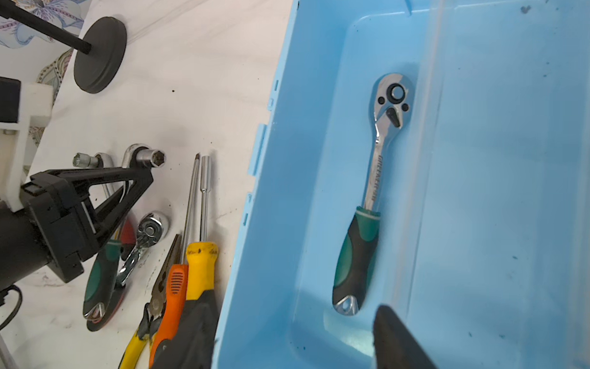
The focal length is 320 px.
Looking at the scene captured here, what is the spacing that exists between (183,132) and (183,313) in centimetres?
17.1

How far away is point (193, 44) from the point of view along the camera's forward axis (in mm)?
364

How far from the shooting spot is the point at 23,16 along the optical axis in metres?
0.373

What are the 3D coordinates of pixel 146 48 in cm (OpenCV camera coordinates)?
(-20.1, -17.2, 41.4)

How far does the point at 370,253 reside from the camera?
0.214m

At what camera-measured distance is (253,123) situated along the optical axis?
0.299 meters

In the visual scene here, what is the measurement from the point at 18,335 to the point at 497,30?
0.634m

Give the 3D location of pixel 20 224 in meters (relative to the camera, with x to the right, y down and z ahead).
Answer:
(-0.200, 0.027, 0.236)

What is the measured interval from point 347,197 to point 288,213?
4.6 cm

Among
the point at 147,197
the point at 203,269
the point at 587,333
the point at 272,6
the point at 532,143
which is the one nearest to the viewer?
the point at 587,333

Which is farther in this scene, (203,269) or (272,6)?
(272,6)

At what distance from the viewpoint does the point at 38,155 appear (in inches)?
20.57

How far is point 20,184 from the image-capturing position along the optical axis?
0.770 ft

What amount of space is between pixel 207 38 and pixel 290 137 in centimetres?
21.1

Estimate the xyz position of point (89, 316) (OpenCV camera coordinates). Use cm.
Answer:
(-21.2, 12.5, 34.6)

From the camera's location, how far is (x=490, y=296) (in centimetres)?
19.0

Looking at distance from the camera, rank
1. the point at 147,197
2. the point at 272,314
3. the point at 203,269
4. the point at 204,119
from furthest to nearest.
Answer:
the point at 147,197 → the point at 204,119 → the point at 203,269 → the point at 272,314

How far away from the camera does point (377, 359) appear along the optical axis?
0.098m

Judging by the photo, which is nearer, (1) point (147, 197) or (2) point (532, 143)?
(2) point (532, 143)

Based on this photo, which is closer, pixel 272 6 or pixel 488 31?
pixel 488 31

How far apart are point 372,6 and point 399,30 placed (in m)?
0.028

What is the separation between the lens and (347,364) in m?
0.226

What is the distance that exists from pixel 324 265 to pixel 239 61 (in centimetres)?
20.6
